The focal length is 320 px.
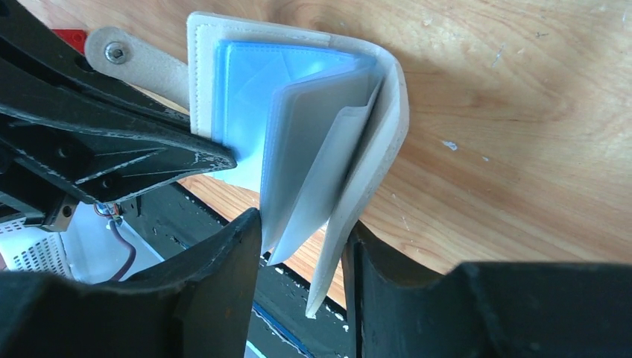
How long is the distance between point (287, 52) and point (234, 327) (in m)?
0.10

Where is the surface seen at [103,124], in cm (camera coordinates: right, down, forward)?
(-9.2, -2.3, 14.0)

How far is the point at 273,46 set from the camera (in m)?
0.12

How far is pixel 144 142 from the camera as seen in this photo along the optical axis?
158 mm

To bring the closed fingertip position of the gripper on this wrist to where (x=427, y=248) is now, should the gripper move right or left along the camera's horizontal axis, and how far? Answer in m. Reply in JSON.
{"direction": "right", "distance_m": 0.066}

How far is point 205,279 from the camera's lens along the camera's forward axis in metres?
0.07

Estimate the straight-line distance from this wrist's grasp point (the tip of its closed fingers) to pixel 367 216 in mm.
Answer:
52

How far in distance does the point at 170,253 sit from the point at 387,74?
332mm

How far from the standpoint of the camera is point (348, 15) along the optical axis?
0.497ft

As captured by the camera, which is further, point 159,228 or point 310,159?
point 159,228

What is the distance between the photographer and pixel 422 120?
14.7 cm

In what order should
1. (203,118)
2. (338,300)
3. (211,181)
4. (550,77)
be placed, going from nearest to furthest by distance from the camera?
(550,77) → (203,118) → (338,300) → (211,181)

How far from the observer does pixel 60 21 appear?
0.35m

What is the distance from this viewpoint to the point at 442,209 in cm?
15.5

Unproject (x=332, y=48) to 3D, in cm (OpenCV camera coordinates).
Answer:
(0.8, -5.3, 13.1)

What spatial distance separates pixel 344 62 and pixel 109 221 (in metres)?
0.46

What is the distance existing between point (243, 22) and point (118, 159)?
96mm

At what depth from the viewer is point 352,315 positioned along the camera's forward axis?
3.96 inches

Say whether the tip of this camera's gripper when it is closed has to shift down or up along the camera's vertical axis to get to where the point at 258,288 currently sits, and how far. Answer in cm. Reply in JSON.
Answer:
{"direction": "down", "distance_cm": 8.0}

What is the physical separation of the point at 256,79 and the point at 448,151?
91 millimetres

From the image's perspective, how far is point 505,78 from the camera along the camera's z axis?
0.401ft

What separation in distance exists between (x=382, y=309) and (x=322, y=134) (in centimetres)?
7.3

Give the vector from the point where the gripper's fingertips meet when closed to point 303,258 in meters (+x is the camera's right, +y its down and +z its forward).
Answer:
(-0.001, 0.040, 0.081)

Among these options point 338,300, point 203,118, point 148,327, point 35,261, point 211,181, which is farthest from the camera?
point 35,261

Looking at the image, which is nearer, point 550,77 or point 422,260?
point 550,77

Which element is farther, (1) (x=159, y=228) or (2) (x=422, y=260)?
(1) (x=159, y=228)

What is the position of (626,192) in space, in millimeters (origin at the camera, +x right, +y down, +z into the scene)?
(111, 5, 112)
